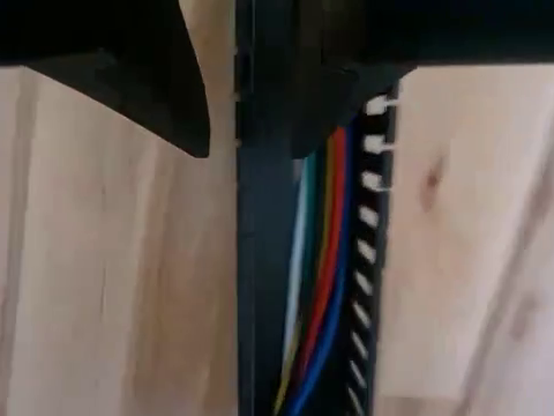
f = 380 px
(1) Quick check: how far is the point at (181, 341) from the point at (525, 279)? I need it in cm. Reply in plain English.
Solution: Roughly 17.8 cm in a straight line.
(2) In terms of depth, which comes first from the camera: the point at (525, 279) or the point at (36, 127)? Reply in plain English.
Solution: It looks like the point at (36, 127) is nearer.
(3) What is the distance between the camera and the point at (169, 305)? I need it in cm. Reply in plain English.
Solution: Roughly 18.2 cm from the viewpoint.
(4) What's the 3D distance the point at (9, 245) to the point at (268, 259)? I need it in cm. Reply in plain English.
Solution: Straight line: 11.8 cm.
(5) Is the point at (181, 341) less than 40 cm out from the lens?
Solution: yes
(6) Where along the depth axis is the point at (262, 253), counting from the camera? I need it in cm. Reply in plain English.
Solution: About 16.7 cm.
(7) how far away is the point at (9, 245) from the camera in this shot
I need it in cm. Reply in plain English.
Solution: About 17.0 cm.
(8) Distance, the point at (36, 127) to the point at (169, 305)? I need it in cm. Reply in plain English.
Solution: ~9.8 cm
